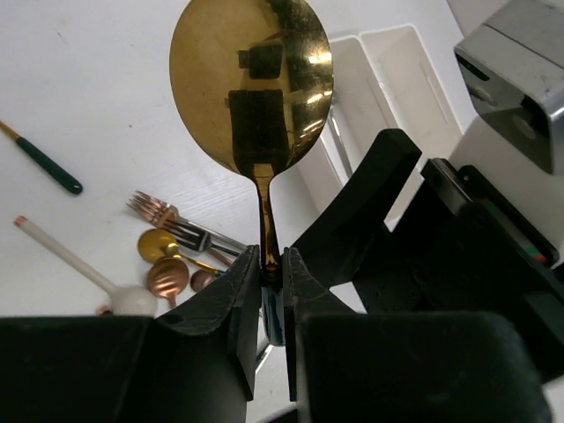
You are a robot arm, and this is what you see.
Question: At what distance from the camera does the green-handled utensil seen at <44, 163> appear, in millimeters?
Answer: around 376 millimeters

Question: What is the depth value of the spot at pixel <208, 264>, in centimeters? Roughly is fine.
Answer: around 44 centimeters

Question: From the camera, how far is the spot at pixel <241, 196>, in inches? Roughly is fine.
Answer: around 19 inches

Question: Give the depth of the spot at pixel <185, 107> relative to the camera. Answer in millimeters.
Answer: around 129 millimeters

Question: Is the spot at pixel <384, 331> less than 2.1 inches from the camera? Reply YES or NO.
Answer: YES

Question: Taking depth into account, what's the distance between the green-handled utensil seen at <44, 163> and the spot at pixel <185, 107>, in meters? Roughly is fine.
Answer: around 0.34 meters

